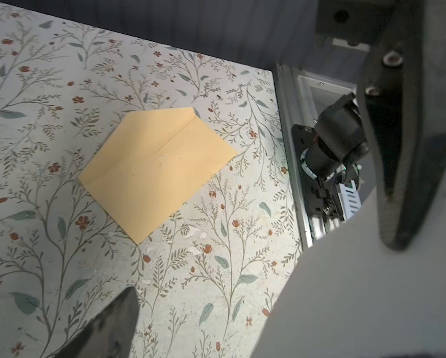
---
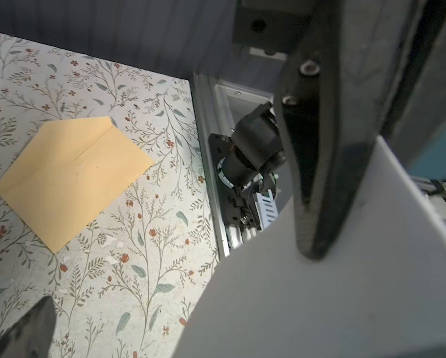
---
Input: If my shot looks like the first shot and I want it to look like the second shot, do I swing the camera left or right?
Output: right
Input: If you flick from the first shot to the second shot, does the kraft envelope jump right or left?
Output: left
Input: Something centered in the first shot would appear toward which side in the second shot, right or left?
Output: left
